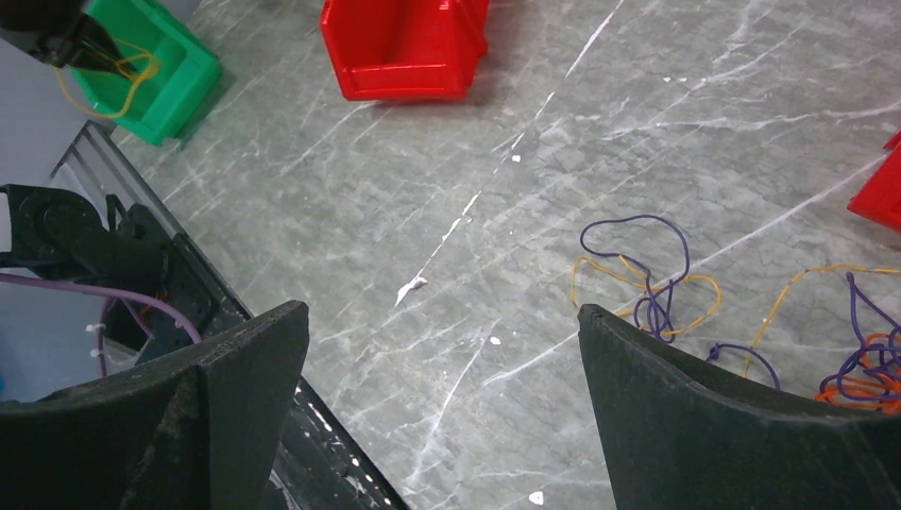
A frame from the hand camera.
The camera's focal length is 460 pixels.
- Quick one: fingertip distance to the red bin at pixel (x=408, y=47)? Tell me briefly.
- 0.359 m.
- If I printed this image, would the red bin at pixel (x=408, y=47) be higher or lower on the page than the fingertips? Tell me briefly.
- The red bin at pixel (x=408, y=47) is higher in the image.
